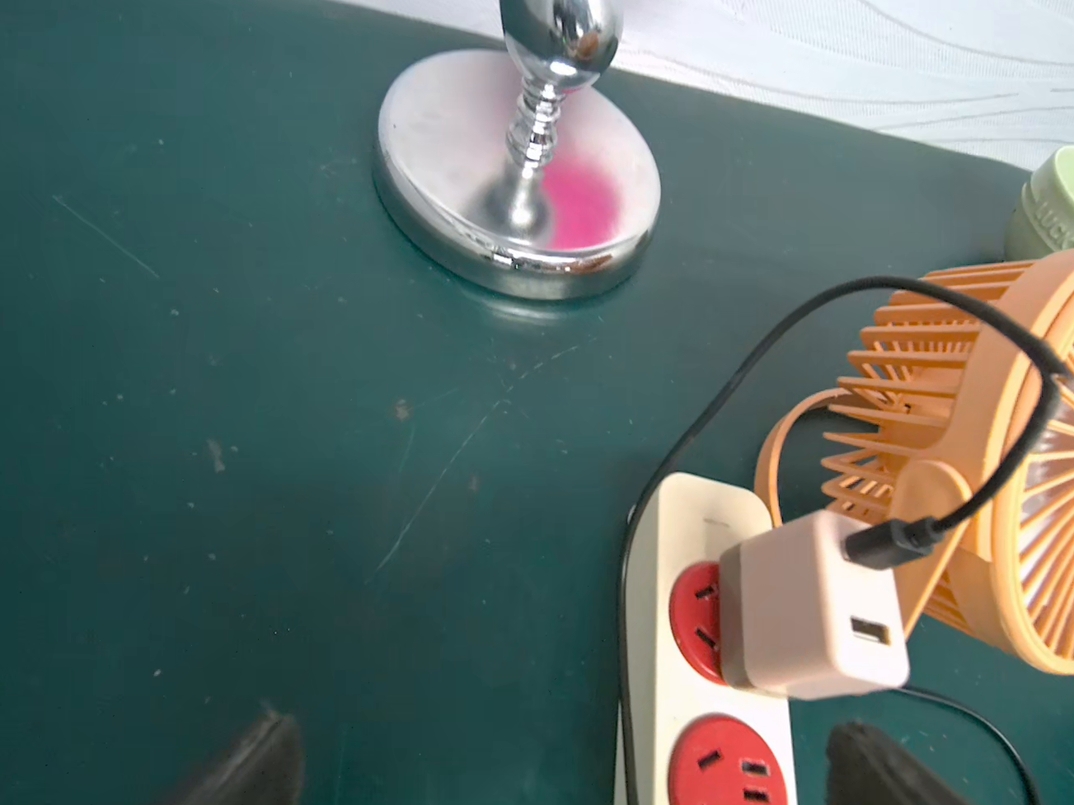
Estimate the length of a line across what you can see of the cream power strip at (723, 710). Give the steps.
True size ≈ 4.9 cm
Endpoints: (632, 719), (786, 705)
Size in the image = sqrt((786 - 632)^2 + (719 - 705)^2) = 155 px
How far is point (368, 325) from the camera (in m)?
0.23
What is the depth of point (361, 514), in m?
0.19
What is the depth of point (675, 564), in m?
0.18
